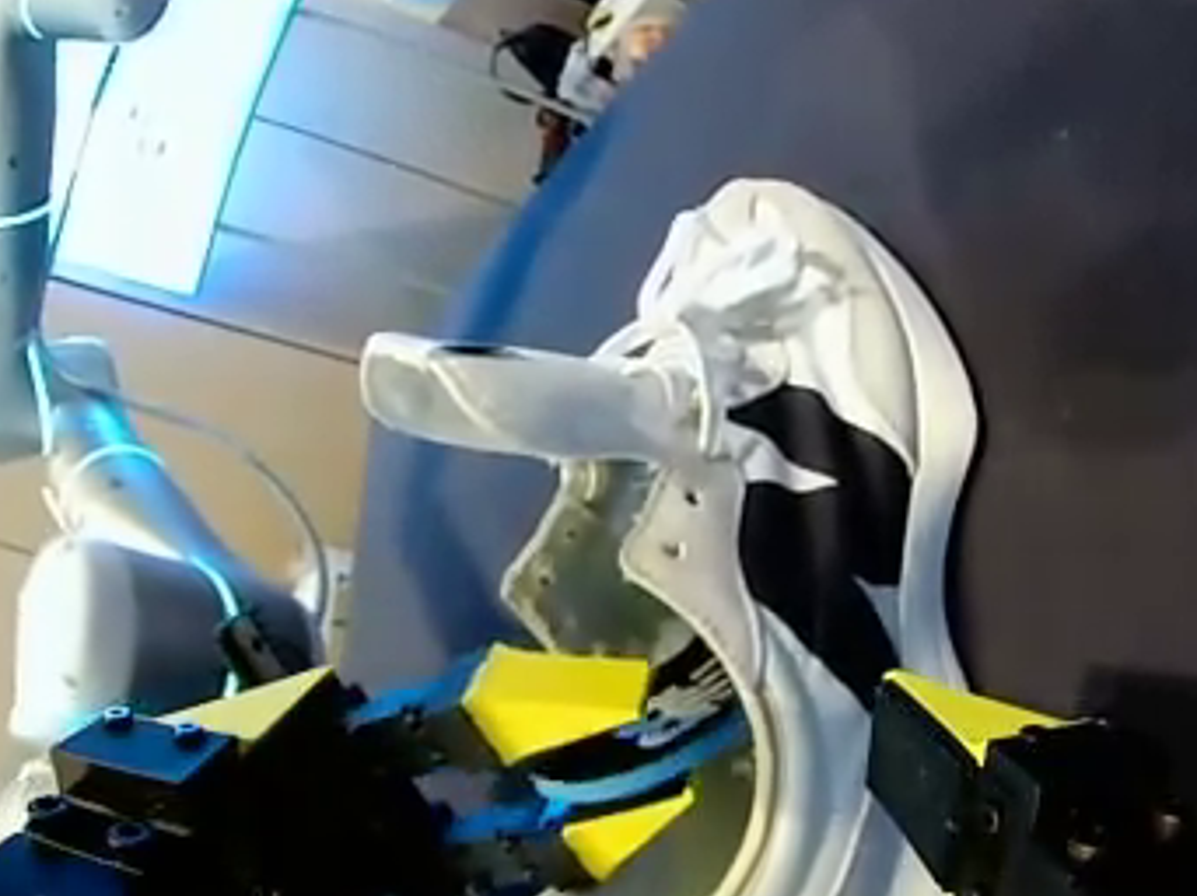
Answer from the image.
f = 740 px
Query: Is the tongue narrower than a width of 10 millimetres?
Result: No.
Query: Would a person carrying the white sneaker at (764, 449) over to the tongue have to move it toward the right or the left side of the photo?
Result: Left.
